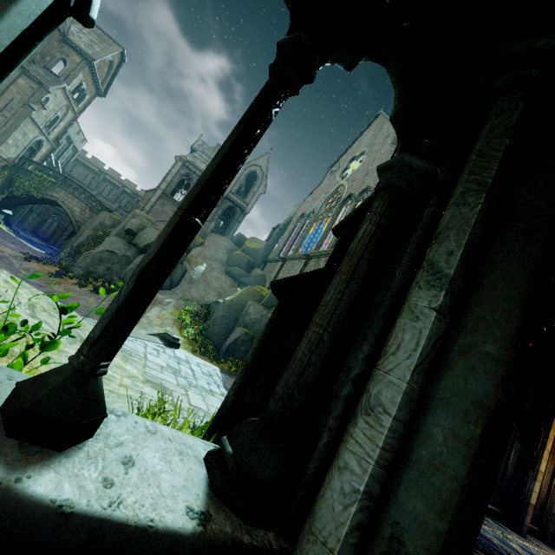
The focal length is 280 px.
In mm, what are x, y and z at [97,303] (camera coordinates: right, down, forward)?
(-10679, 1518, 16469)

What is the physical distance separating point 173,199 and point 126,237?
1414cm

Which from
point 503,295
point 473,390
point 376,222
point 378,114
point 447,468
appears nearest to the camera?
point 447,468

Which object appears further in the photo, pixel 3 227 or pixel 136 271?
pixel 3 227

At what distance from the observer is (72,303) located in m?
2.93

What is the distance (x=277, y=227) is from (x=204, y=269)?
16782mm

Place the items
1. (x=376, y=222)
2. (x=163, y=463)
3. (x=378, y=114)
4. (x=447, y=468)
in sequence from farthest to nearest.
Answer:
(x=378, y=114) → (x=376, y=222) → (x=163, y=463) → (x=447, y=468)

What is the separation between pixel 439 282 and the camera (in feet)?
4.13

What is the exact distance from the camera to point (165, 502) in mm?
1070

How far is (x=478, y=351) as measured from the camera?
3.62 ft

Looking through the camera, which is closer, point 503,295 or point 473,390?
point 473,390

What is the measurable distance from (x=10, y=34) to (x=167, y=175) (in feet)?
129

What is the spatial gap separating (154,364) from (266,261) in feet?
87.7

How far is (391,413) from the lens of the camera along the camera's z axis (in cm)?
112

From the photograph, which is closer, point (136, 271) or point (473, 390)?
point (473, 390)

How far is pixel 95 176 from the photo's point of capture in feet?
160

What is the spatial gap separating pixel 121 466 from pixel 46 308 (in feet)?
22.5

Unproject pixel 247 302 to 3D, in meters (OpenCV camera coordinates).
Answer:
(-2.13, 1.76, 19.75)

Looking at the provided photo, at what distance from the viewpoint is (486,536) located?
5.93 meters

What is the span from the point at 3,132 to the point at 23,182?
15.9 feet

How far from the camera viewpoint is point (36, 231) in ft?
138

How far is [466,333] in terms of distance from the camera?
1.17m

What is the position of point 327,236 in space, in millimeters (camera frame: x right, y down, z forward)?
(4658, -3848, 25922)
